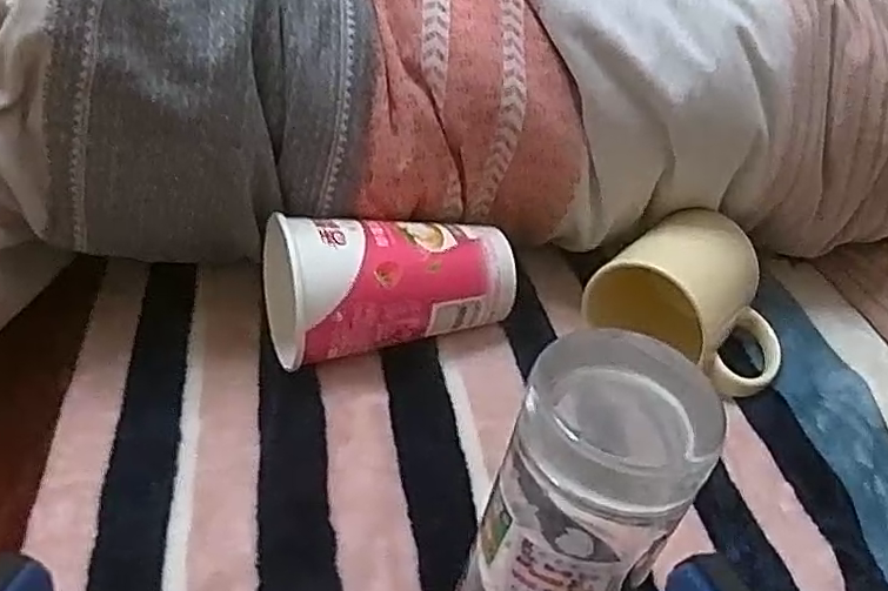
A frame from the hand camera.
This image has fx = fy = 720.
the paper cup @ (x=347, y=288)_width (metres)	0.063
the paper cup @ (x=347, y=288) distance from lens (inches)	13.7
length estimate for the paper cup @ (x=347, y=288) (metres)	0.135
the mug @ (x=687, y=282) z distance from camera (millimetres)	351
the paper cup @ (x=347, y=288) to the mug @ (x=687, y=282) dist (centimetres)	17.8
